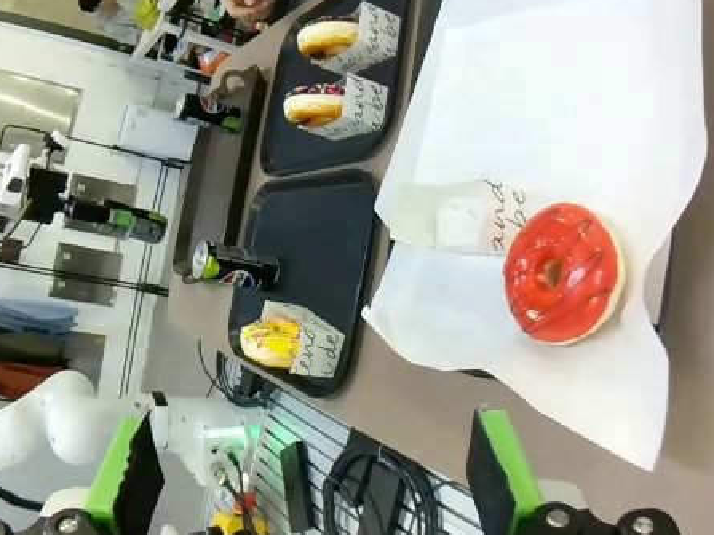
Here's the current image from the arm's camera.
Seen from the camera, point (396,523) lies at a depth of 26.2 inches.
Point (585,424) appears at a camera distance of 14.0 inches.
The distance from the camera to point (270,128) is 30.9 inches.
Point (99,301) has a depth from the camera of 133.7 inches.
Comparing point (103,270) and point (218,507), the smaller distance from the camera belongs to point (218,507).
